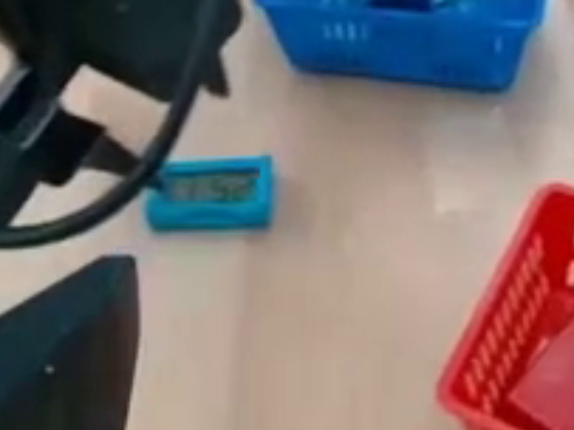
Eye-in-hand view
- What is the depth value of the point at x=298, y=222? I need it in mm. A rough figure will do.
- approx. 457 mm
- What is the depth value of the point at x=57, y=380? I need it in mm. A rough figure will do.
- approx. 83 mm
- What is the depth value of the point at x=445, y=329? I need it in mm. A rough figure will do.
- approx. 410 mm
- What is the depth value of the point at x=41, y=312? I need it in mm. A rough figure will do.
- approx. 90 mm
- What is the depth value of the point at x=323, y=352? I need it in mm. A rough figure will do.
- approx. 410 mm
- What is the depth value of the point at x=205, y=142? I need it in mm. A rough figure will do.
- approx. 501 mm
